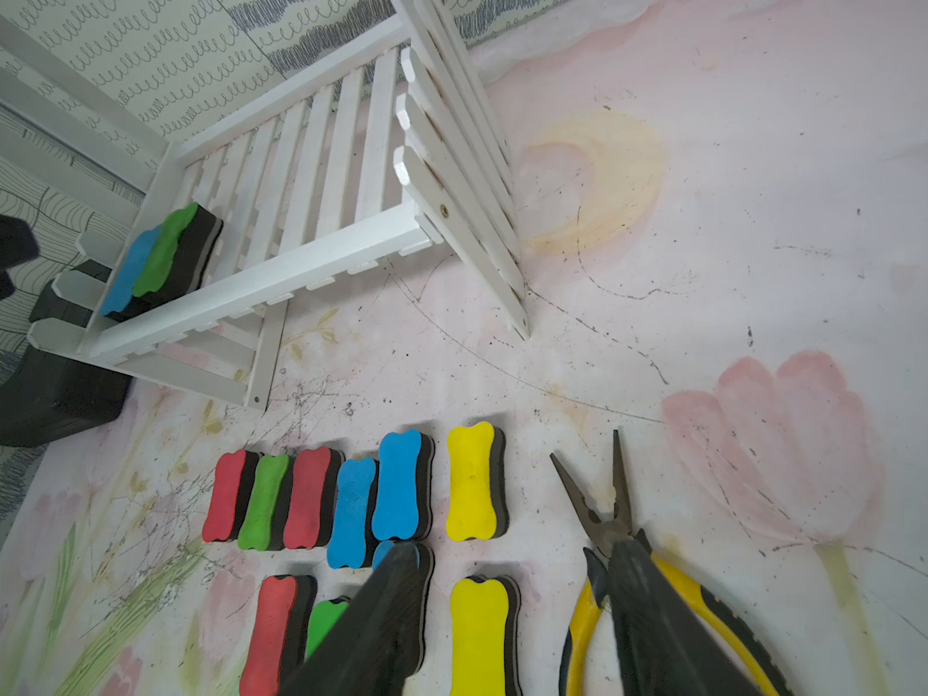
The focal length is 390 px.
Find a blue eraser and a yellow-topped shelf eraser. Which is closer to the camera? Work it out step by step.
Blue eraser: at (350, 542), depth ~ 28.3 cm
Yellow-topped shelf eraser: at (477, 506), depth ~ 25.4 cm
Comparison: 25.4 < 28.3
Answer: yellow-topped shelf eraser
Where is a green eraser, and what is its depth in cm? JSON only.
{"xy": [265, 520], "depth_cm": 31.8}
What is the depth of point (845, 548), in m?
0.195
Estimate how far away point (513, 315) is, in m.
0.284
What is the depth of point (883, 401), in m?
0.212
